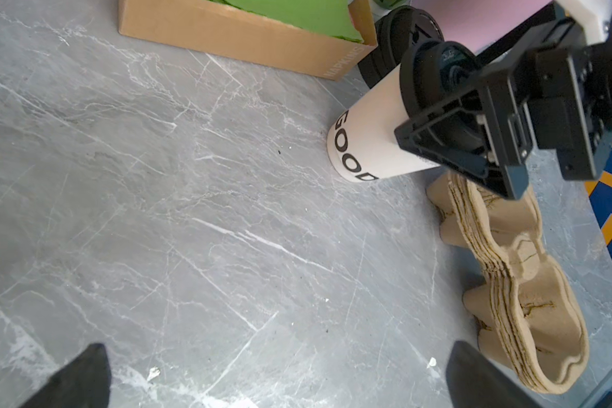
In image terms, the vertical direction the white cup at (365, 140) must move to reach the box at (226, 27) is up.
If the robot picked up the white cup at (365, 140), it would carry it to the box at (226, 27) by moving it to the left in the frame.
